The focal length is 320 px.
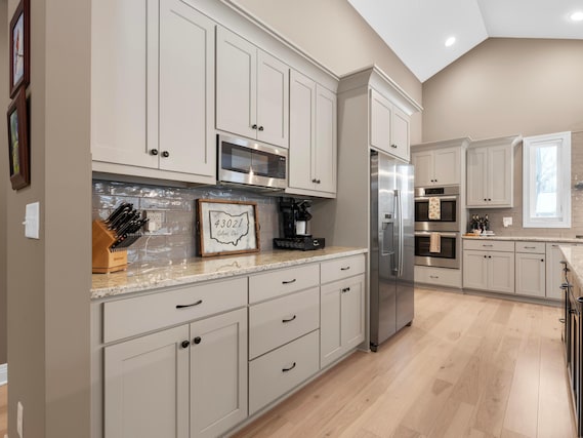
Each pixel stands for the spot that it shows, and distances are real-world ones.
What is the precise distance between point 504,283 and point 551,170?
6.30 ft

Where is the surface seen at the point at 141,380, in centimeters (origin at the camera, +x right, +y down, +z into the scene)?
(-61, 66, 133)

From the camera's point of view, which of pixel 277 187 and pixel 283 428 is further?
pixel 277 187

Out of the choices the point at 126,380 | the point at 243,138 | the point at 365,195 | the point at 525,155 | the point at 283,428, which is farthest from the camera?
the point at 525,155

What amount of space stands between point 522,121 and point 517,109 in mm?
230

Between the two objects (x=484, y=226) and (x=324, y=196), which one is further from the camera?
(x=484, y=226)

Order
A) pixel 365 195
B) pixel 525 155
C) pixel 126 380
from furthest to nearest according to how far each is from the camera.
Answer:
pixel 525 155 → pixel 365 195 → pixel 126 380

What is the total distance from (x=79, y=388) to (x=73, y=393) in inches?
0.9

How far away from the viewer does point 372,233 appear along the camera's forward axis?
2.88 meters

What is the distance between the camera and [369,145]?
2.88 metres

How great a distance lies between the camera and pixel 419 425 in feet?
6.08

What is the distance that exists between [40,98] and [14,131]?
44 centimetres

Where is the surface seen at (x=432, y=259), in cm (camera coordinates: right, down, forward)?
(233, 66, 514)

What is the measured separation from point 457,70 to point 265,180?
5.33m

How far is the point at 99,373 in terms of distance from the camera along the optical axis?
122 centimetres

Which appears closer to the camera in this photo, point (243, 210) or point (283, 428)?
point (283, 428)

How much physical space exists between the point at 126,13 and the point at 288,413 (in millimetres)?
2385

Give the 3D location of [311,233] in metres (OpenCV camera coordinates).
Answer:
(0.21, 0.14, 3.21)

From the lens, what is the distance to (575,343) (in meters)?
1.71

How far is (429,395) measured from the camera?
2.16 meters

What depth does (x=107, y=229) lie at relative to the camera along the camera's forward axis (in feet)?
5.26

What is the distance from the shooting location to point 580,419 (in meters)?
1.50

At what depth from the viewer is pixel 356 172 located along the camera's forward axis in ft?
9.63
